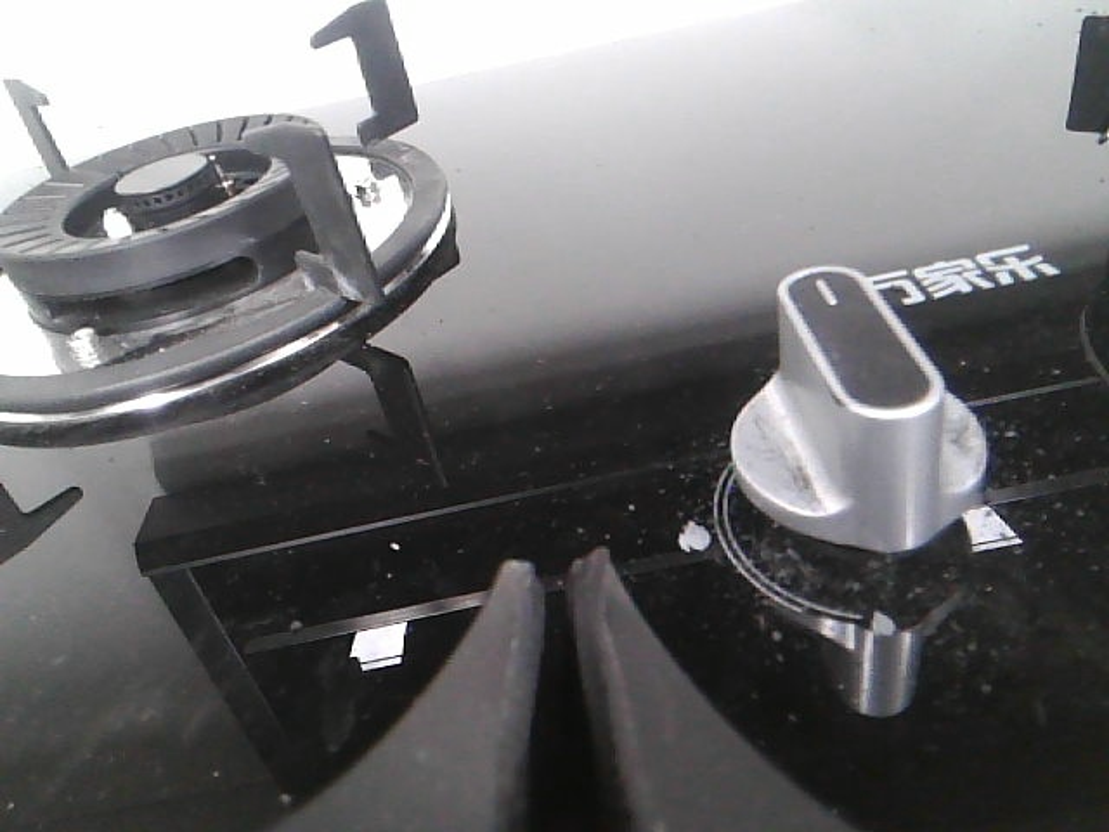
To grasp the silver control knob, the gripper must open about 4 centimetres.
